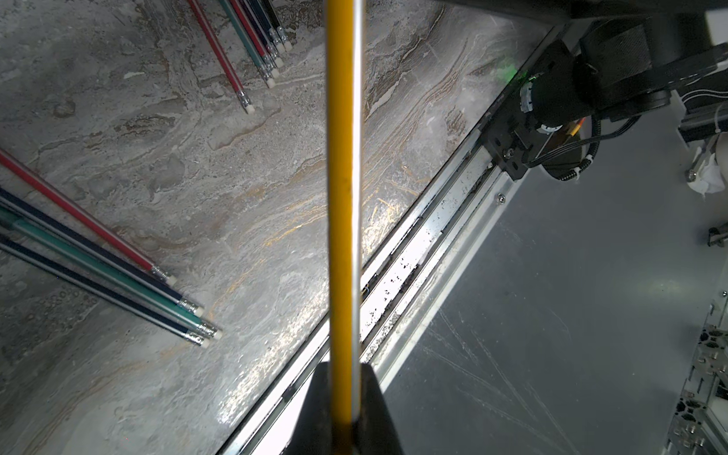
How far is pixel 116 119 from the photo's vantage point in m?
0.21

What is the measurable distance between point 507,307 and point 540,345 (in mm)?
66

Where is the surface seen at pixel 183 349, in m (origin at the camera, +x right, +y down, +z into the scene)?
(-0.139, 0.087, 0.225)

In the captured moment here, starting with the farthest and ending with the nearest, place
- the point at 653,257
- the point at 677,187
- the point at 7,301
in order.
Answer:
the point at 677,187 > the point at 653,257 > the point at 7,301

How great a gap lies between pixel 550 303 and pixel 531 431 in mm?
137

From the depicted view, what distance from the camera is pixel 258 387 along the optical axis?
0.806 ft

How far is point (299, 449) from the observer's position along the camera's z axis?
64 mm

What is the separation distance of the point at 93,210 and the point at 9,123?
0.07m

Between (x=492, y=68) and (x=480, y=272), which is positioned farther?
(x=492, y=68)

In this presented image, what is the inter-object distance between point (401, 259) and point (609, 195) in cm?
34.3

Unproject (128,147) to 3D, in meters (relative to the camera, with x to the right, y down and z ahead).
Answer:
(-0.179, -0.057, 0.213)

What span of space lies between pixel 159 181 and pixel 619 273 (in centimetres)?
56.3

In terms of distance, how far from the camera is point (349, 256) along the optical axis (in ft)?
0.22

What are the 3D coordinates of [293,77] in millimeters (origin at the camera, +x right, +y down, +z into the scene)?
(-65, -129, 265)

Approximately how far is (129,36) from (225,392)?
0.892 feet

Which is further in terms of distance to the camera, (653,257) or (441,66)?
(653,257)

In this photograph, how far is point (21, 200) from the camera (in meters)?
0.19

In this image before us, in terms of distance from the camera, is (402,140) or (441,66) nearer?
(402,140)

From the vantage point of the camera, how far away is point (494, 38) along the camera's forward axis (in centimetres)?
36.8

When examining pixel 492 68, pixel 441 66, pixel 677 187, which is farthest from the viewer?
pixel 677 187

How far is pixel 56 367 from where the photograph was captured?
0.637 ft

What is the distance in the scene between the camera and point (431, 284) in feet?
1.02

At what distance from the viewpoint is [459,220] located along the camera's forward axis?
0.33 m
